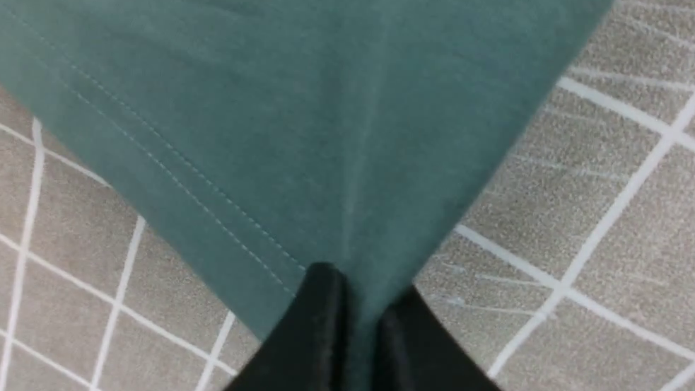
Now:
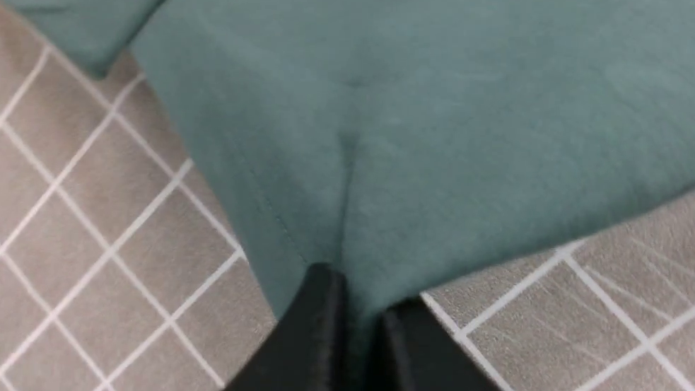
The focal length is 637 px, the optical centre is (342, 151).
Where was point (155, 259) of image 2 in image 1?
[69, 243]
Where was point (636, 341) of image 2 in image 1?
[655, 135]
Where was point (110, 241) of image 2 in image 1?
[17, 240]
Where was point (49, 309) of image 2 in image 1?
[3, 331]
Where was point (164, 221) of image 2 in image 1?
[55, 198]
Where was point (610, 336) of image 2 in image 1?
[616, 141]
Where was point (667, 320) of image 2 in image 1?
[689, 91]
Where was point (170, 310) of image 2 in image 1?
[111, 292]
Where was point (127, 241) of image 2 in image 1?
[33, 233]
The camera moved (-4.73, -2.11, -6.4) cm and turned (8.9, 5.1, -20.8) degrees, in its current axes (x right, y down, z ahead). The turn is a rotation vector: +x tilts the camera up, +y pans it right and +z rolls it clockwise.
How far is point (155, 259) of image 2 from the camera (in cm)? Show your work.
Match in image 1: (69, 243)
Lens distortion: small
Corrected for the turn = (69, 243) rotated by (-8.9, -5.1, 20.8) degrees = (-42, 229)
Disparity in x = -42 − 155 = -197 px
Pixels from centre = -42 − 342 = -384 px
Depth = (focal length × move right − pixels from centre × move ahead) / disparity = (637 × (-4.73) − (-384) × (-6.4)) / (-197) = (-3013.01 − 2457.6) / (-197) = -5470.61 / (-197) = 27.8 cm
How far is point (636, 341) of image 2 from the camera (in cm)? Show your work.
Match in image 1: (655, 135)
Lens distortion: small
Corrected for the turn = (655, 135) rotated by (-8.9, -5.1, 20.8) degrees = (562, 332)
Disparity in x = 562 − 636 = -74 px
Pixels from centre = 562 − 342 = 220 px
Depth = (focal length × move right − pixels from centre × move ahead) / disparity = (637 × (-4.73) − 220 × (-6.4)) / (-74) = (-3013.01 − (-1408)) / (-74) = -1605.01 / (-74) = 21.7 cm
